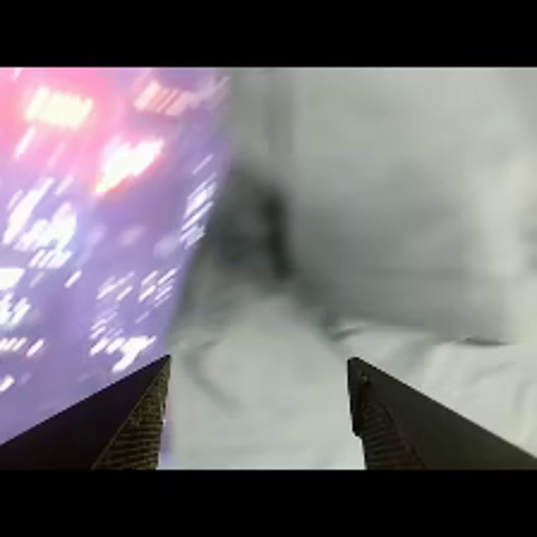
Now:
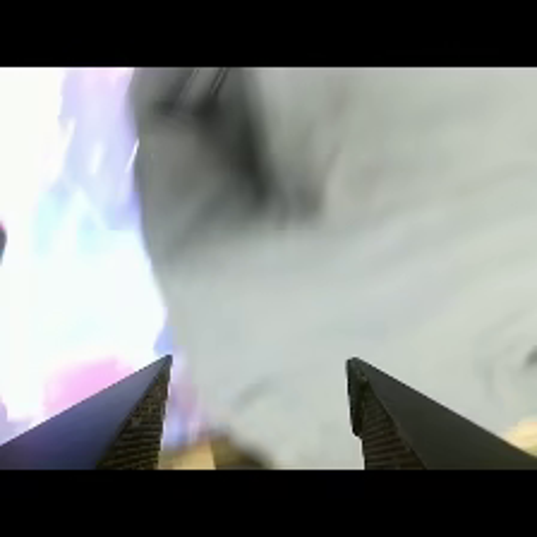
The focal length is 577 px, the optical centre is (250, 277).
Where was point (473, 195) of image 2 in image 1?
[298, 441]
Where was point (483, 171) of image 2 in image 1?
[306, 420]
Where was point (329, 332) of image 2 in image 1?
out of view
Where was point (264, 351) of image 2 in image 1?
out of view
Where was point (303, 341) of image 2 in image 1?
out of view
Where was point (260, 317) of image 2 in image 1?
out of view
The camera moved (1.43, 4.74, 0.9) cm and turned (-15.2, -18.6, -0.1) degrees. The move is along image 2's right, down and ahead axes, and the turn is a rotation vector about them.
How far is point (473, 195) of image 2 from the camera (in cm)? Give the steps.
In image 1: (298, 441)
Lens distortion: small
Without the rotation = (298, 441) rotated by (15.2, 18.6, 0.1) degrees = (494, 289)
Disparity in y = 289 - 195 = 94 px
Pixels from centre = 289 - 277 = 12 px
Depth = (focal length * move down - pixels from centre * move ahead) / disparity = (577 * 4.74 - 12 * 0.9) / 94 = (2734.98 - 10.8) / 94 = 2724.18 / 94 = 29.0 cm
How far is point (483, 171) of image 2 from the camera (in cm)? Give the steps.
In image 1: (306, 420)
Lens distortion: small
Without the rotation = (306, 420) rotated by (15.2, 18.6, 0.1) degrees = (504, 269)
Disparity in y = 269 - 171 = 98 px
Pixels from centre = 269 - 277 = -8 px
Depth = (focal length * move down - pixels from centre * move ahead) / disparity = (577 * 4.74 - (-8) * 0.9) / 98 = (2734.98 - (-7.2)) / 98 = 2742.18 / 98 = 28.0 cm
